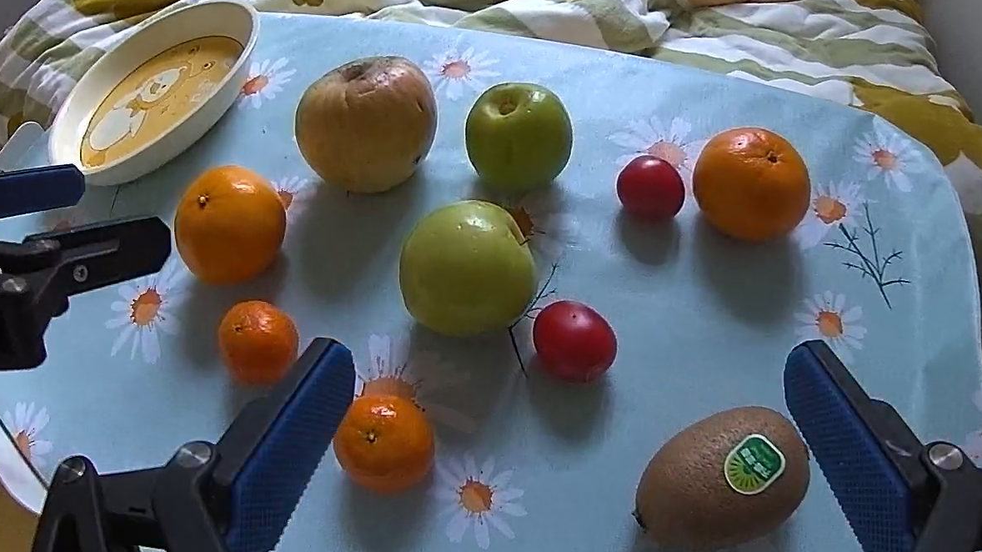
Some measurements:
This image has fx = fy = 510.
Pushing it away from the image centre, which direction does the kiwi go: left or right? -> Right
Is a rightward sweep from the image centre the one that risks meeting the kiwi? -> Yes
